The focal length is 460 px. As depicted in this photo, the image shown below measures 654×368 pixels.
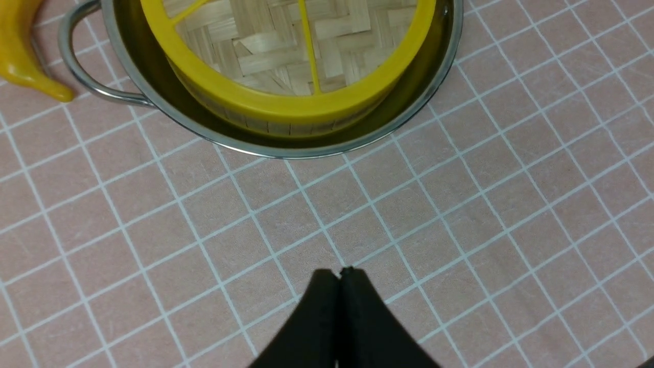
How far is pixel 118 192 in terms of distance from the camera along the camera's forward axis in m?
0.376

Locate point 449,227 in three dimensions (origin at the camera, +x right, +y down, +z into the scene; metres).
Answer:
(0.104, 0.032, 0.402)

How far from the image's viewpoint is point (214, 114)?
13.83 inches

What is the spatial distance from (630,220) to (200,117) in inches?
15.26

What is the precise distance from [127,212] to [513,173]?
334 mm

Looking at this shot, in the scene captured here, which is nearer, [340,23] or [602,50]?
[340,23]

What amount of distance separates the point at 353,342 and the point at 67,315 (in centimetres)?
34.0

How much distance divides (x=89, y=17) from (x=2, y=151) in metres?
0.134

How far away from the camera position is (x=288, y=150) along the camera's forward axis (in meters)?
0.356

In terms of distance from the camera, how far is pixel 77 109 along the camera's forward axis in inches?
15.23

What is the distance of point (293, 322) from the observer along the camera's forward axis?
8.7 centimetres

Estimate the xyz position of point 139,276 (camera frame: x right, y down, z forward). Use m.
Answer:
(-0.148, 0.068, 0.363)

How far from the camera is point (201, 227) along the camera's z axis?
378 mm

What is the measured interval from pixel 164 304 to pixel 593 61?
45.5 centimetres

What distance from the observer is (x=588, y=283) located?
0.403 m

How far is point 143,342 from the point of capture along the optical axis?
353 millimetres

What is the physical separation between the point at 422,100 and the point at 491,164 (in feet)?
0.327

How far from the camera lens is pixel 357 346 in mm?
82

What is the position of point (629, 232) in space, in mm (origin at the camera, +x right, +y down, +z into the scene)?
(271, 38, 419)

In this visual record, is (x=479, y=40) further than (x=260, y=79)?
Yes

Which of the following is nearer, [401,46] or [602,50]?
[401,46]
